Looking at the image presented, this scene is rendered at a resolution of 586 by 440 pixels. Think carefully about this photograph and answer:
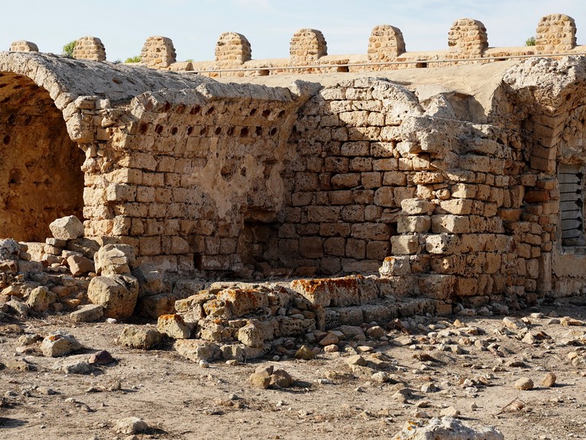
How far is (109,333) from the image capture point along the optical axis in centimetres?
944

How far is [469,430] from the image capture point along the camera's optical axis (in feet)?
17.3

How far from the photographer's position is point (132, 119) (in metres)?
10.8

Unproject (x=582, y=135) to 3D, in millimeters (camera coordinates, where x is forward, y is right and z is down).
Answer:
(13792, 3560, -1044)

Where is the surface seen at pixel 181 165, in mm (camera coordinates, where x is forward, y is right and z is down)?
(11518, -1151, -560)

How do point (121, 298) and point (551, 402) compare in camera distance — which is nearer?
point (551, 402)

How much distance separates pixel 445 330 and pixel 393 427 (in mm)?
3286

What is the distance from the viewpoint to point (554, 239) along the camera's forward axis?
1318cm

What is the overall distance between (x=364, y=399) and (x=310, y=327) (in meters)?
1.82

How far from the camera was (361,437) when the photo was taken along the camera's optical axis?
7.00 meters

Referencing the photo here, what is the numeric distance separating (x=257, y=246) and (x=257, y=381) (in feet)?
15.4

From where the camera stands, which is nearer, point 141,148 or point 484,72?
point 141,148

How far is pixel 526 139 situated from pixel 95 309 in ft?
18.8

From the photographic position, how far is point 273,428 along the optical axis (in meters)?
7.15

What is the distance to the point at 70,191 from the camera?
13.9 meters

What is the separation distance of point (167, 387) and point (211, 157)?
4306 mm

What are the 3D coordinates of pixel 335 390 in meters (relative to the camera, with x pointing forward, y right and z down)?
(8.29, 0.31, 1.26)

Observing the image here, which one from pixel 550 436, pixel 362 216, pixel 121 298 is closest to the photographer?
pixel 550 436

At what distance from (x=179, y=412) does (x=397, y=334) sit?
10.9ft

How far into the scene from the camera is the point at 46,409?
7.22 meters

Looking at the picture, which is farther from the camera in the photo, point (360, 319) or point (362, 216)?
point (362, 216)

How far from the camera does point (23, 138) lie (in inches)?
528

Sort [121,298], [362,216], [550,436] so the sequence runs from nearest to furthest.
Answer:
[550,436] < [121,298] < [362,216]
